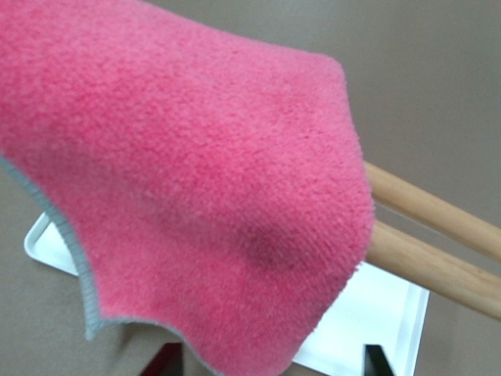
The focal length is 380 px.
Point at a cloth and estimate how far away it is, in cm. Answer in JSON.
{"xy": [198, 170], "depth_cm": 10.3}
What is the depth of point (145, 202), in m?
0.11
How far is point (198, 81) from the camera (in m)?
0.10
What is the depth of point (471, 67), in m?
0.37
